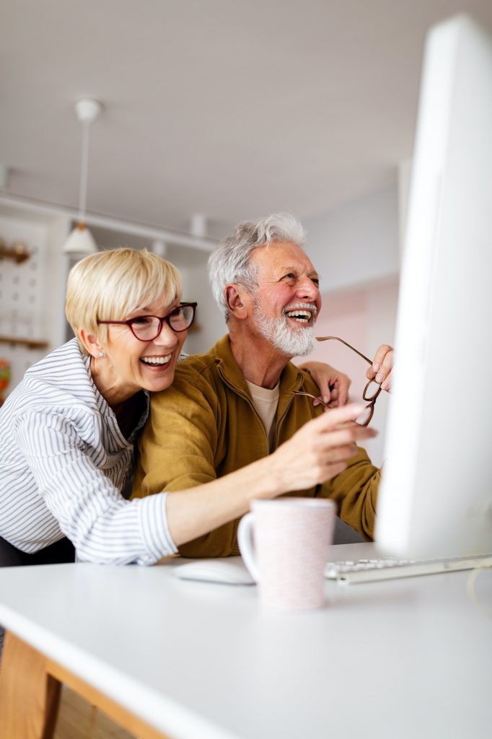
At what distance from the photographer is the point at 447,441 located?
17.3 inches

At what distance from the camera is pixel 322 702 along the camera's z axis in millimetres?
442

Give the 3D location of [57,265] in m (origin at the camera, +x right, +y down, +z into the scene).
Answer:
(-1.49, -0.82, 5.38)

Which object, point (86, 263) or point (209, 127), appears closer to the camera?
point (86, 263)

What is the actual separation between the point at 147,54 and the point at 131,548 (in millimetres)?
3113

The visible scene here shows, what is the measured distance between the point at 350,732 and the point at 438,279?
0.28 m

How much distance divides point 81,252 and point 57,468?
10.7ft

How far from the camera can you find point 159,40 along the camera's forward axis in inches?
129

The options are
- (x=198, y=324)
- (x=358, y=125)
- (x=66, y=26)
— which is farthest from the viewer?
(x=198, y=324)

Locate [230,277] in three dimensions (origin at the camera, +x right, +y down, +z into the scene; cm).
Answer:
(-4, -23, 169)

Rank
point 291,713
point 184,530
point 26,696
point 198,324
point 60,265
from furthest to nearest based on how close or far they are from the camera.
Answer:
1. point 198,324
2. point 60,265
3. point 184,530
4. point 26,696
5. point 291,713

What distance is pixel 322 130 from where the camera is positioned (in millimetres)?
4160

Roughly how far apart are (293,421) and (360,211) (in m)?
4.04

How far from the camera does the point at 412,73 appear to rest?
3.53m

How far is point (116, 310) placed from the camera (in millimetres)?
1211

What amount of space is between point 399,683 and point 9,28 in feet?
11.6

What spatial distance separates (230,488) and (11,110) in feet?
12.7

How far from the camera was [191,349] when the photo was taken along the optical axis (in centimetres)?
645

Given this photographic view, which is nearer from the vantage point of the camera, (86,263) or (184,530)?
(184,530)

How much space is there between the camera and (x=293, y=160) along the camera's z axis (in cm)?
459

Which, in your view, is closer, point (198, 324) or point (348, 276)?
point (348, 276)

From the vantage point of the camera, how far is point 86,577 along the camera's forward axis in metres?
0.81

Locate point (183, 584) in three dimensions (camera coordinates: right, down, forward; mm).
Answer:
(-72, 247, 780)
